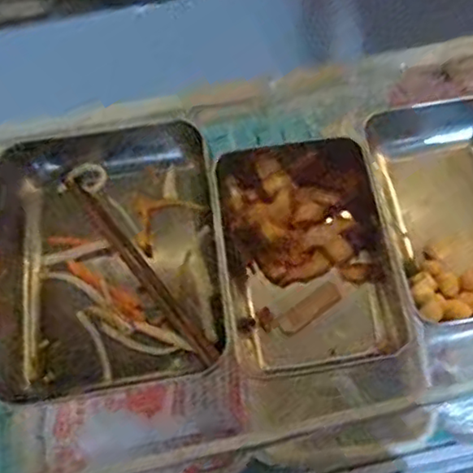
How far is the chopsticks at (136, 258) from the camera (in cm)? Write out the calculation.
Endpoints: (74, 167), (218, 352)
Actual size: about 22.0 cm
Apparent size = sqrt((218 - 74)^2 + (352 - 167)^2) = 234 px
Focal length: about 620 px
Depth = focal length * actual size / apparent size = 620 * 22.0 / 234 = 58.3 cm
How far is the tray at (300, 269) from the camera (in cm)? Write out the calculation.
Endpoints: (292, 143), (328, 364)
Actual size: about 20.7 cm
Apparent size = sqrt((328 - 292)^2 + (364 - 143)^2) = 224 px
Depth = focal length * actual size / apparent size = 620 * 20.7 / 224 = 57.3 cm
